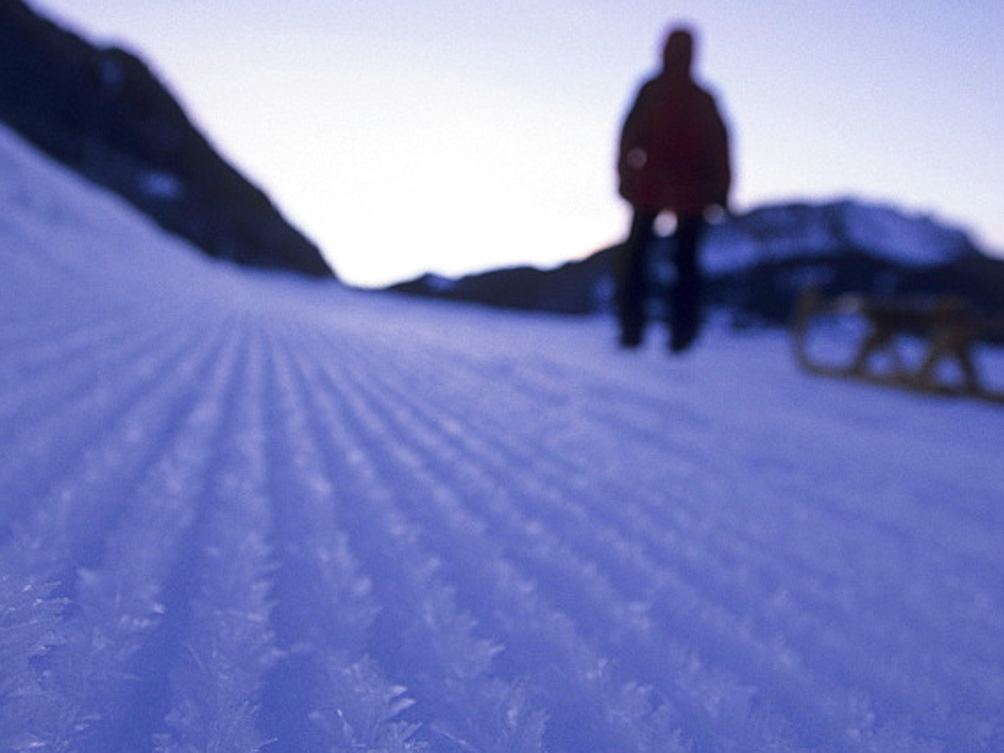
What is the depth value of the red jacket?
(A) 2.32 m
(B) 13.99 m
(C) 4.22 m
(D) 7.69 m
(C) 4.22 m
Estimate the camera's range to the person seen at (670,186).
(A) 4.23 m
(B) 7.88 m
(A) 4.23 m
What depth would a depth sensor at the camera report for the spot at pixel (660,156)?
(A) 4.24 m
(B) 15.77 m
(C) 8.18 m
(A) 4.24 m
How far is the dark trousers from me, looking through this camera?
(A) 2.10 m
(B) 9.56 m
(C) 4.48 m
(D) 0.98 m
(C) 4.48 m
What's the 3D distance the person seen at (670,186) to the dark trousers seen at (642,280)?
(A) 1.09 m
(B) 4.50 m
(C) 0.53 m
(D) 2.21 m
(C) 0.53 m
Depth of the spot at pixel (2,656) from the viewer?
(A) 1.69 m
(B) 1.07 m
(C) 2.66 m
(B) 1.07 m
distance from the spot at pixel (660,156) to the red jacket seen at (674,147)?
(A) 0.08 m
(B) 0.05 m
(A) 0.08 m
